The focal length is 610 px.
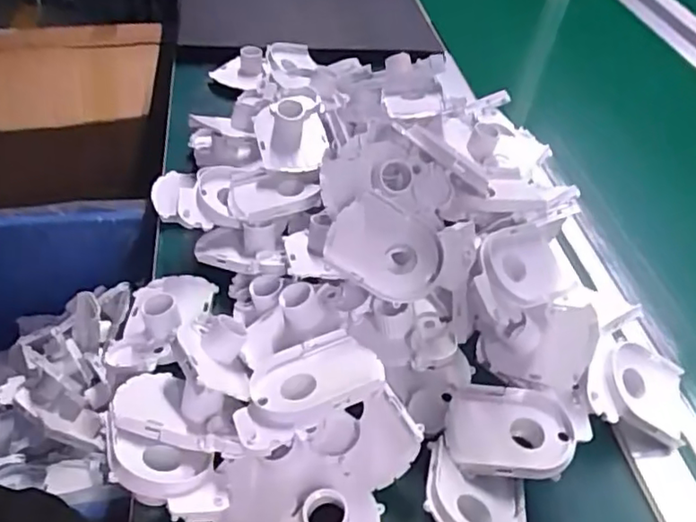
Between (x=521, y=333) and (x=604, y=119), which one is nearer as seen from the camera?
(x=521, y=333)

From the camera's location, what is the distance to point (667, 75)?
1351mm

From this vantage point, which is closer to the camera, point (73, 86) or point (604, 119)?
point (73, 86)

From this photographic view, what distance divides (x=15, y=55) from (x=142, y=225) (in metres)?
0.73

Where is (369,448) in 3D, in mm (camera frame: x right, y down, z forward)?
(15, 124, 403)

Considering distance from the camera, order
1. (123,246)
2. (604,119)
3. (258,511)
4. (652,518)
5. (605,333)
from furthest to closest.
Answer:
(604,119)
(123,246)
(605,333)
(652,518)
(258,511)

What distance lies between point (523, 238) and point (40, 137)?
1.17m

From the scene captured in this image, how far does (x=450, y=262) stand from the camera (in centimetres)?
42.9

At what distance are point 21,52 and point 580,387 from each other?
1268 mm

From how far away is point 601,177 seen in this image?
5.200 feet

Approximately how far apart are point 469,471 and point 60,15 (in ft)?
7.07

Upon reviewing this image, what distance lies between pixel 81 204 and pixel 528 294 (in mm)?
581

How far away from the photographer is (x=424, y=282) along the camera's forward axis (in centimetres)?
43.1

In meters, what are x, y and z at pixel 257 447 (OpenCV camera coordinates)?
(-0.054, 0.111, 0.363)

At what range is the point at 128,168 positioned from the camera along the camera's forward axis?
4.354ft

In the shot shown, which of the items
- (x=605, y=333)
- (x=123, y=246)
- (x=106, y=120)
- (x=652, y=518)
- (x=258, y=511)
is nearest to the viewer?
(x=258, y=511)

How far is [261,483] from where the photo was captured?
15.13 inches

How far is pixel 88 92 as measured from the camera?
1258 millimetres

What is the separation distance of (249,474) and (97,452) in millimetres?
365

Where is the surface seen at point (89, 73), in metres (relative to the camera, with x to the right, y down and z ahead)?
(-0.536, -0.389, 1.255)

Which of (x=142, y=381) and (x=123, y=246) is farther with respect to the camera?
(x=123, y=246)

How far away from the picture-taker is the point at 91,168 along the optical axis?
133.5 cm

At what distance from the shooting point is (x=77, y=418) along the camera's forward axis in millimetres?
704
